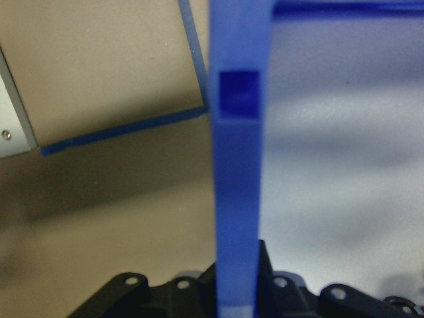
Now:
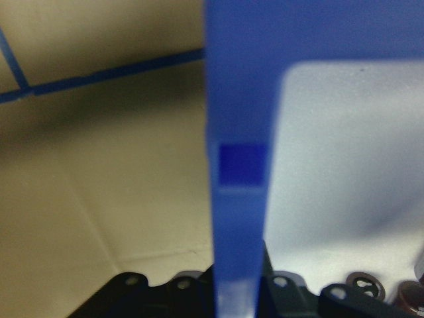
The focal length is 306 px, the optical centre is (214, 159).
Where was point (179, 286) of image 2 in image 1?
on the gripper
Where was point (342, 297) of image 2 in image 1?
on the gripper
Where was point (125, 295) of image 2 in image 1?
on the gripper
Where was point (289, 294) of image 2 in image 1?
on the gripper
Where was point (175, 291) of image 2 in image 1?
on the gripper
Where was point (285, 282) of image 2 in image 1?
on the gripper
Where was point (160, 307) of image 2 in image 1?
on the gripper
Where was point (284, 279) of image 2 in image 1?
on the gripper
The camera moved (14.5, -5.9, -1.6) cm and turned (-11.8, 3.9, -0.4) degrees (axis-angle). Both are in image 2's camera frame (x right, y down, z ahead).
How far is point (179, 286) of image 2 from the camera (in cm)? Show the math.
In image 1: it moves with the camera, so can't triangulate
Estimated depth ≈ 11.0 cm
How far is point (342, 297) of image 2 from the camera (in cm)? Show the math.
In image 1: it moves with the camera, so can't triangulate
Estimated depth ≈ 10.1 cm
